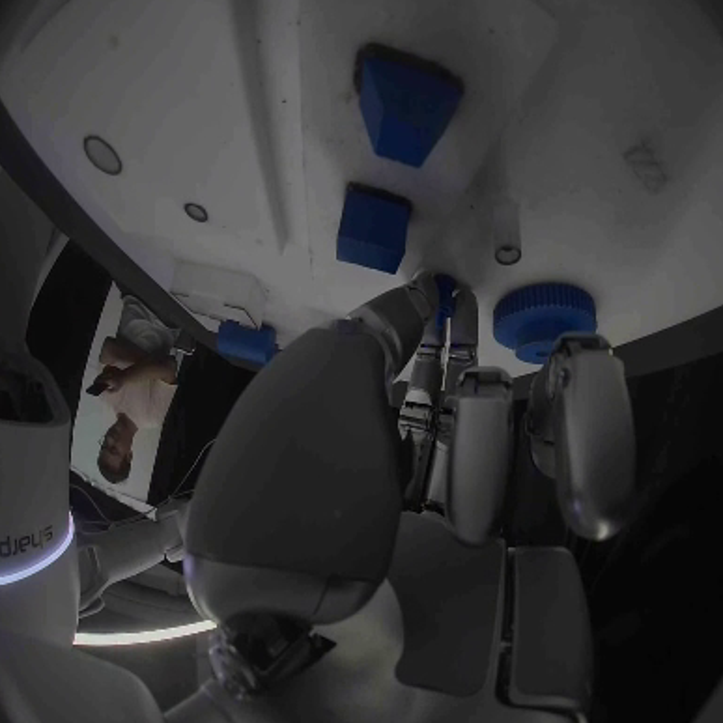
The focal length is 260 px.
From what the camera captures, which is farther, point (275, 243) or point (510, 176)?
point (275, 243)

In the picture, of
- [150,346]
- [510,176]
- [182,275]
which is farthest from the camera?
[150,346]

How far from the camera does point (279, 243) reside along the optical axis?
10.8cm

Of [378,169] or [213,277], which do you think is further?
[213,277]

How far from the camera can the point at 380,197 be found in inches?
2.87

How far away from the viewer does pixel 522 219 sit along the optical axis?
72mm

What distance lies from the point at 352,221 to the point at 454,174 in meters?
0.032

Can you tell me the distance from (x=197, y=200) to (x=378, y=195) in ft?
0.246

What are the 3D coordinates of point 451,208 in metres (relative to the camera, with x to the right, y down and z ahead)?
(0.028, -0.039, 0.071)

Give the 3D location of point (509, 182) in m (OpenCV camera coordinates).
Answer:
(0.045, -0.044, 0.062)

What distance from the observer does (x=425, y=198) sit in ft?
0.233

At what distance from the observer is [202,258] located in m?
0.144

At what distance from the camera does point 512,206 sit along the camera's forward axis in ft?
0.226

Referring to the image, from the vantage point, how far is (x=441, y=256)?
0.104 m

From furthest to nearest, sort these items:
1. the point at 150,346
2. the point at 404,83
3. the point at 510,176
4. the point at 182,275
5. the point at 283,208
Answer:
the point at 150,346, the point at 182,275, the point at 283,208, the point at 510,176, the point at 404,83

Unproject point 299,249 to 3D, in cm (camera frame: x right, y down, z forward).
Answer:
(-3.1, -4.5, 12.1)

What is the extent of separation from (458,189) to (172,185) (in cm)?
10.6

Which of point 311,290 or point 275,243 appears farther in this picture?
point 311,290

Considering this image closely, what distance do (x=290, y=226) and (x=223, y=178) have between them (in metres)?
0.037

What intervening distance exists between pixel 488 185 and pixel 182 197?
116 mm

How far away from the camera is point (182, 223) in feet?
0.323

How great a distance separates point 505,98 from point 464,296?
0.087 metres

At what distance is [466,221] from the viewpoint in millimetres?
83
